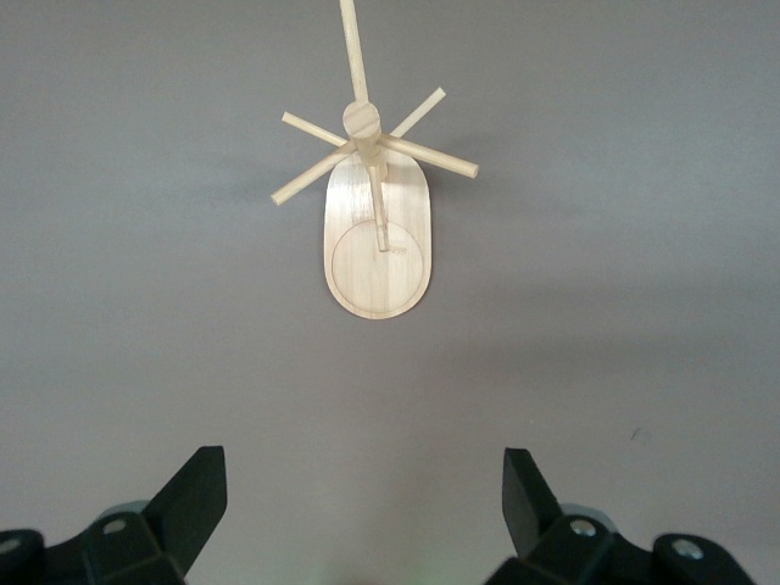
Q1. What advance is still needed to bring the fingertips level with the rack located at <375, 201>? Reply in plain English.
A1. Counting only the direction the gripper points, the rack located at <375, 201> is ahead of the jaw tips by 325 millimetres.

Q2. Work out whether, in its camera frame, the gripper shifts up or down to point straight at the rack located at <375, 201>. Reply in plain English.
A2. For the jaws to point directly at the rack located at <375, 201>, the camera frame direction is up.

